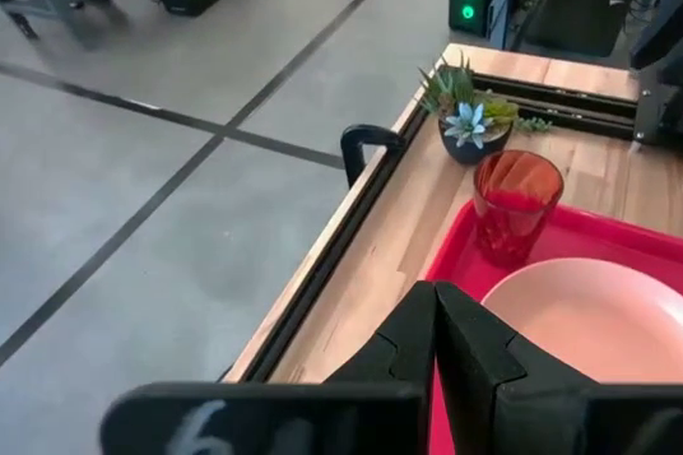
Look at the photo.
The physical width of the red cup near [519, 180] comes out to 0.08 meters.
Taking its longest dimension, the red cup near [519, 180] measures about 0.13 meters.
From the viewpoint of this photo, the potted plant near [477, 116] is 0.52 meters away.
